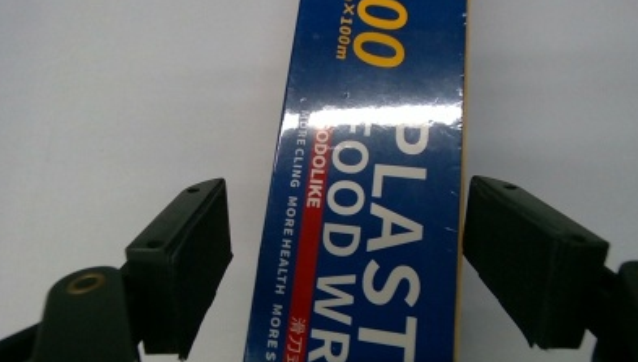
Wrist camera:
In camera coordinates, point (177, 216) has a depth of 7.5 centimeters.
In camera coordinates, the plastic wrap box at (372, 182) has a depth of 9.5 centimeters.
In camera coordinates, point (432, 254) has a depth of 8.9 centimeters.
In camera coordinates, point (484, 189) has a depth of 8.4 centimeters.
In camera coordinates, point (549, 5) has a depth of 16.5 centimeters.
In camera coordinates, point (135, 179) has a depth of 16.3 centimeters.
